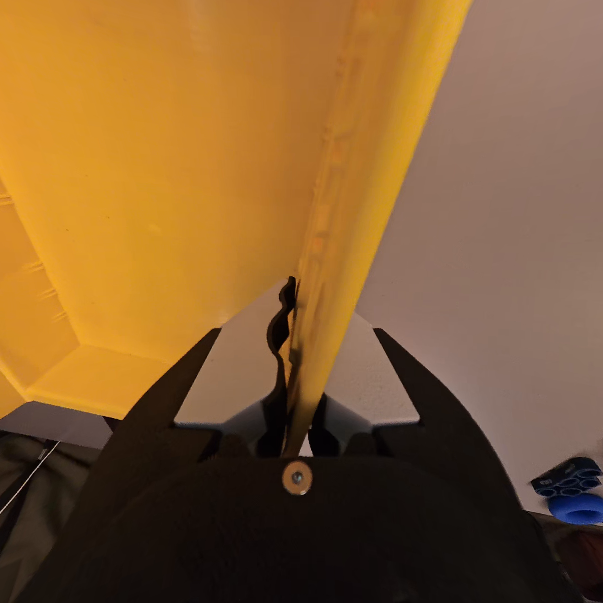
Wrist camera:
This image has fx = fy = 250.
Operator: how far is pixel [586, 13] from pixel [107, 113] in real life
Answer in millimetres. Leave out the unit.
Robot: 196
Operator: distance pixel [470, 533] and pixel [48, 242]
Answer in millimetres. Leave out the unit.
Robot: 246
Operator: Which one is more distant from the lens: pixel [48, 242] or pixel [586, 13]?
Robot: pixel [48, 242]
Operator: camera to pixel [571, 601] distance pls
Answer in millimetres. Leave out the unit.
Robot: 39
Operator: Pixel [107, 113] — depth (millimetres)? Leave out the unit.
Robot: 119
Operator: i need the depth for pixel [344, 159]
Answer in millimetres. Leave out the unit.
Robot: 64
